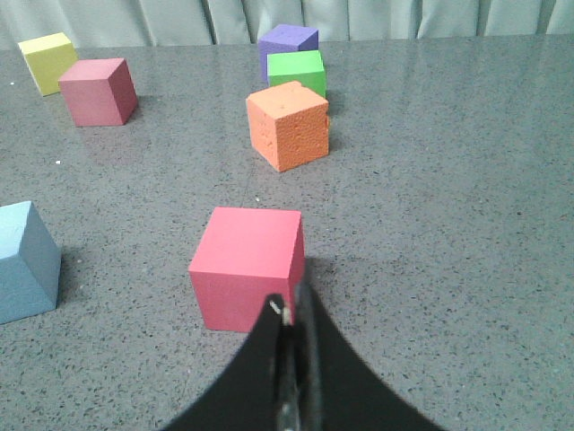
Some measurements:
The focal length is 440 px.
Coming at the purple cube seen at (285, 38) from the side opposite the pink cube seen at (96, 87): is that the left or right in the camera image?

right

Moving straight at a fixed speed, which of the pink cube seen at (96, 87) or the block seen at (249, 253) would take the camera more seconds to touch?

the pink cube

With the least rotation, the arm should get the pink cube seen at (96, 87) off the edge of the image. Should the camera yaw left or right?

right

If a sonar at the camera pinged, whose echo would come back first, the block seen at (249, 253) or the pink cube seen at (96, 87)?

the block

